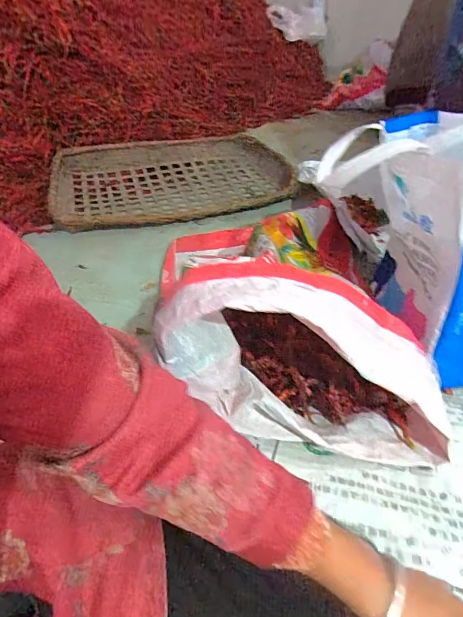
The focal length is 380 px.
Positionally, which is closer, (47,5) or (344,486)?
(344,486)

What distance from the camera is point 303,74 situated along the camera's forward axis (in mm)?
2231

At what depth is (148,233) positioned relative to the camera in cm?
111.0

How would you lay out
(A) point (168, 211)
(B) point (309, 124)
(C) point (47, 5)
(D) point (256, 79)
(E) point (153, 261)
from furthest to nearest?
(D) point (256, 79) → (B) point (309, 124) → (C) point (47, 5) → (A) point (168, 211) → (E) point (153, 261)

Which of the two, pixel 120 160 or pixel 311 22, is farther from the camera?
pixel 311 22

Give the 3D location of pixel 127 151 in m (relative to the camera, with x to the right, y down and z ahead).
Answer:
(-0.389, -0.586, 1.419)

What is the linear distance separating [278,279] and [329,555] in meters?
0.238

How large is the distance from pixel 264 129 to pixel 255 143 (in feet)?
1.544

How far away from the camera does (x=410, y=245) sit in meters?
0.635

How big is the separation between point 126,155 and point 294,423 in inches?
49.49

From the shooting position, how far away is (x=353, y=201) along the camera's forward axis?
42.86 inches

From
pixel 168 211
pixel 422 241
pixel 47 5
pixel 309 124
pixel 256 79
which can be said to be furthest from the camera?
pixel 256 79

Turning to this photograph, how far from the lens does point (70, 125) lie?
137.0cm

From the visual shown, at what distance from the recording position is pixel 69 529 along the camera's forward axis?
306mm

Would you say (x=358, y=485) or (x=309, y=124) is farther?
(x=309, y=124)

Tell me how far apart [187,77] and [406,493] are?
1813 millimetres

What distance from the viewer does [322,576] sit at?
27.3 cm

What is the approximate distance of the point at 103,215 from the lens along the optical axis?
4.036 ft

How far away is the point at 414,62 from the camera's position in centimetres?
158.4

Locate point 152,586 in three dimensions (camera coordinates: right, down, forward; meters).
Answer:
(-0.062, 0.219, 0.300)

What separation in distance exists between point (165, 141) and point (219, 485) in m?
1.383

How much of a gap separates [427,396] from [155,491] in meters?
0.339

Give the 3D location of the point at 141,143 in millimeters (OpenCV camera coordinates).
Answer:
(-337, -618, 1426)
